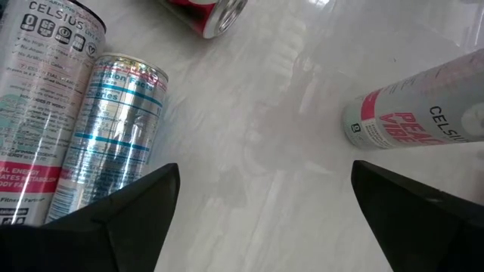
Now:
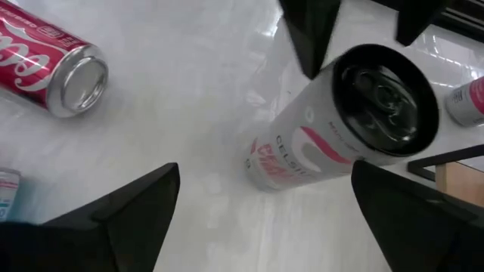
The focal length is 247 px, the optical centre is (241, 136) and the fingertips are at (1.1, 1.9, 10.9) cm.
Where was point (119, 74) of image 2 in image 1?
[253, 3]
